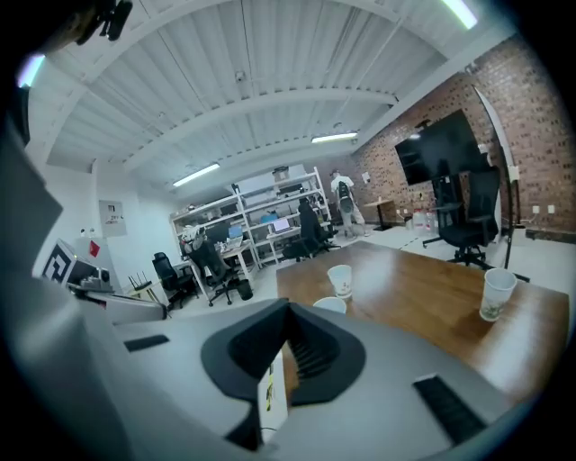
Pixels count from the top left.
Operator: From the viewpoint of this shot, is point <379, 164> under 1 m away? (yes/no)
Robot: no
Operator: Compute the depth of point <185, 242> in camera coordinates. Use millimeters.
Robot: Looks like 1614 mm.
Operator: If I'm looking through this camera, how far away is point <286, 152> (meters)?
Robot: Estimated at 3.372 m.
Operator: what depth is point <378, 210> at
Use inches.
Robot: 123.1 in or so.
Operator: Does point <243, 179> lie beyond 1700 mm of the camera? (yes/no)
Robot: yes
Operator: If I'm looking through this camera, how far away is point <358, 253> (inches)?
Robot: Roughly 26.6 in.
